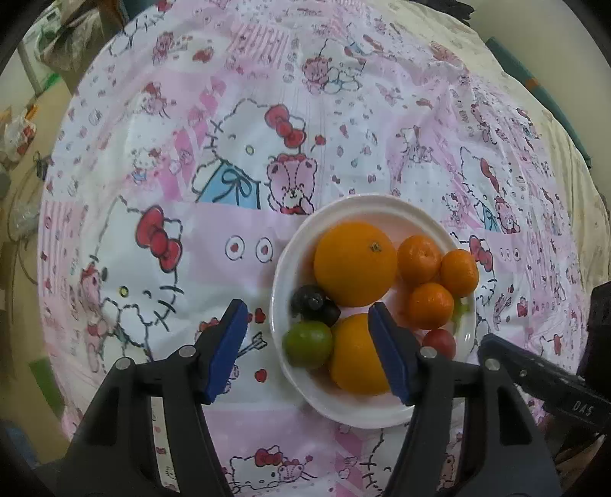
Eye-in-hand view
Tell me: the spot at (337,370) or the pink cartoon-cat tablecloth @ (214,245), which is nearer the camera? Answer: the spot at (337,370)
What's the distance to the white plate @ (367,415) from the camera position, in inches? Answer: 5.5 in
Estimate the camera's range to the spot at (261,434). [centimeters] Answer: 12.7 cm
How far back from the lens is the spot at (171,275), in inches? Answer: 5.8 in
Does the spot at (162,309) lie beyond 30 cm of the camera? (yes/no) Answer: no
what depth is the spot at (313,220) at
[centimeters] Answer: 17.5 cm
